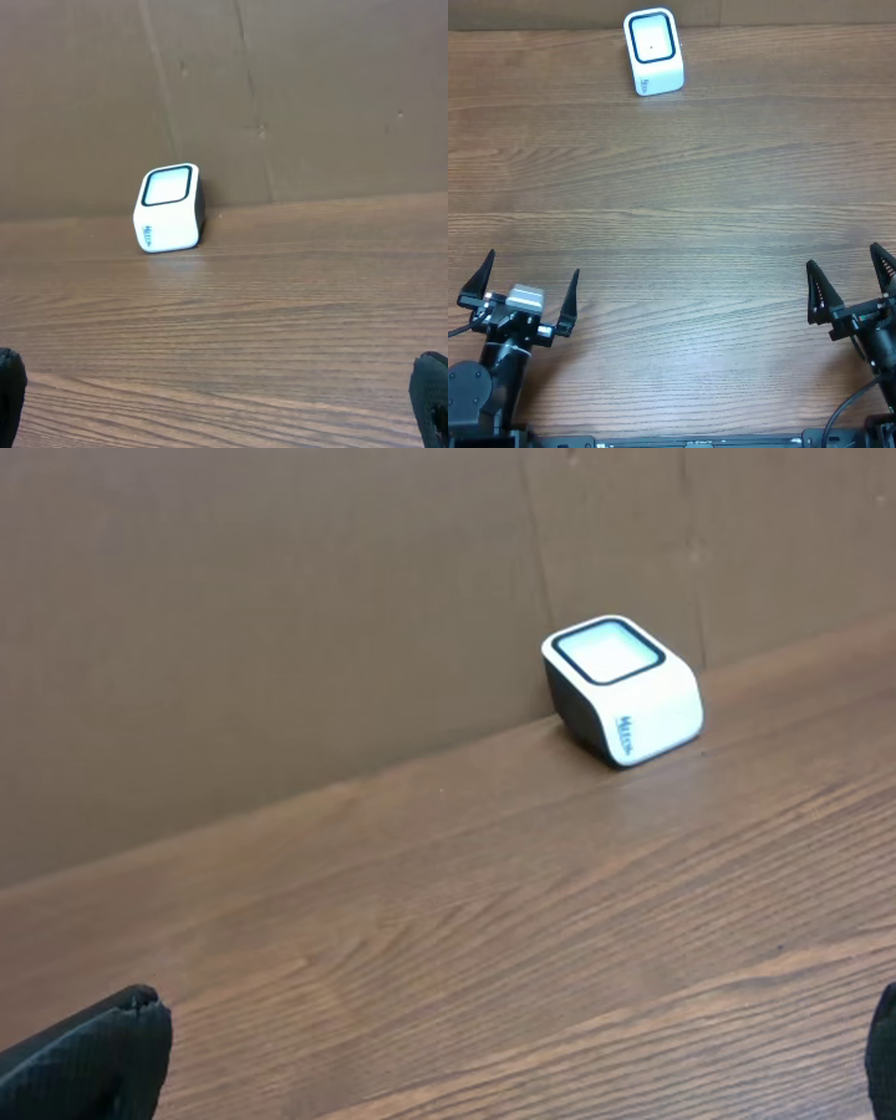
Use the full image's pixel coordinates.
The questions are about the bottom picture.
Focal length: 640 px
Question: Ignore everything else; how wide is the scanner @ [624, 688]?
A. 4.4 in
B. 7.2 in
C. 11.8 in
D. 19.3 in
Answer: A. 4.4 in

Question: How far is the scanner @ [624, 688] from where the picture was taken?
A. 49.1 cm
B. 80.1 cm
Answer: A. 49.1 cm

